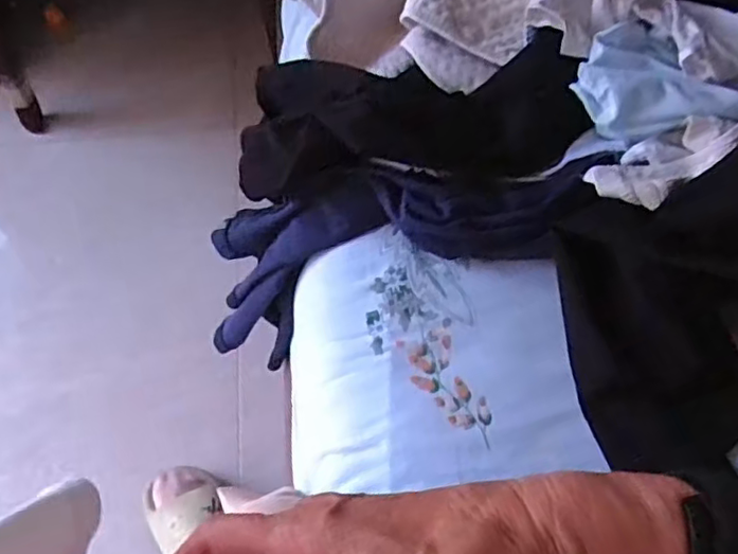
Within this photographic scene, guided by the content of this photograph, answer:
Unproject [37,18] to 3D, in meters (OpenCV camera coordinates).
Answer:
(-0.668, -0.521, 1.313)

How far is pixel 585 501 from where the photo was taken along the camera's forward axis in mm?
234

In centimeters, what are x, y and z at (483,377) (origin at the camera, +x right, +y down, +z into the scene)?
(9.1, 8.0, 52.6)

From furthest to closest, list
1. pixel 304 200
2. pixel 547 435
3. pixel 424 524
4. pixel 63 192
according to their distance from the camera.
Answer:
pixel 63 192 → pixel 304 200 → pixel 547 435 → pixel 424 524

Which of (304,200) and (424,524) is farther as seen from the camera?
(304,200)

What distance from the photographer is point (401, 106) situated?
1.914ft

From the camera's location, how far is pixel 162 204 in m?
1.184

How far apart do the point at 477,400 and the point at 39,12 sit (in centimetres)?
126.0

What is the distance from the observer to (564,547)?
0.748 ft

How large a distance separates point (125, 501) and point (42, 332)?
1.038 feet

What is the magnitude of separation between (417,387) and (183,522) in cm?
46.1

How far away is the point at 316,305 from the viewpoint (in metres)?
0.599

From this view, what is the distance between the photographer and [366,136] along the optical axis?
0.589 metres

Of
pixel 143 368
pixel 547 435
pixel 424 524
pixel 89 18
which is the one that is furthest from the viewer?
pixel 89 18

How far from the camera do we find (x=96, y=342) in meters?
1.061

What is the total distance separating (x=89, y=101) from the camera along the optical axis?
4.164 feet

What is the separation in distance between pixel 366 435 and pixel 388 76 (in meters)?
0.328

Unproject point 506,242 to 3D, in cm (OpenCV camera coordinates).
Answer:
(11.6, -2.9, 55.5)

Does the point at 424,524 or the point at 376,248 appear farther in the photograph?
the point at 376,248

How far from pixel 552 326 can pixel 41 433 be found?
2.700 ft

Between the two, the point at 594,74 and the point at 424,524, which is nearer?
the point at 424,524

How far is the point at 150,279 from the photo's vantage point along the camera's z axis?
1106mm

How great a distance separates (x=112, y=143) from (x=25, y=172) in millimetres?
162
